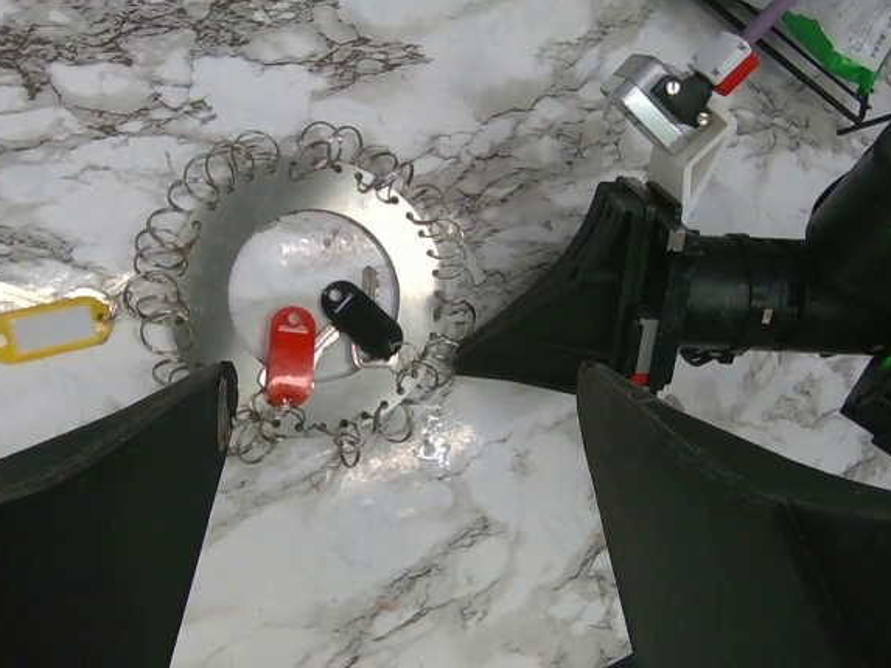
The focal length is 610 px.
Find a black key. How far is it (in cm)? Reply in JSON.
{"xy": [352, 311], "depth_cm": 30.9}
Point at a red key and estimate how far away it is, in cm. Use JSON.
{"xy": [293, 325], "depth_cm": 29.7}
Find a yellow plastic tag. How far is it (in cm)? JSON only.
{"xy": [38, 333], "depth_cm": 25.6}
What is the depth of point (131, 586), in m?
0.10
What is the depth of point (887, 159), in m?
0.22
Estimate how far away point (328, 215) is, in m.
0.31
